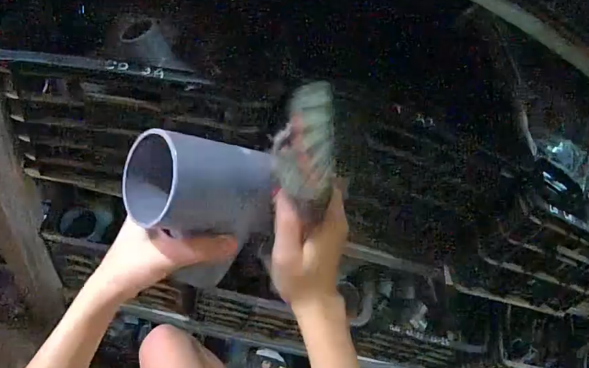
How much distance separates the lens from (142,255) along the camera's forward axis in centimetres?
28.6

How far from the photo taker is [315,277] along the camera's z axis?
0.319 metres

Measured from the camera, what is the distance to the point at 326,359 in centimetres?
33.4

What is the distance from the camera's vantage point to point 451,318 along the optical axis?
2.767ft

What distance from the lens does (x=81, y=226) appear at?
0.639m

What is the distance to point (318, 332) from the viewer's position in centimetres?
33.3

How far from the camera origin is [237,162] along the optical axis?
0.980 ft

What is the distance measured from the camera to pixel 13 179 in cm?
48.7
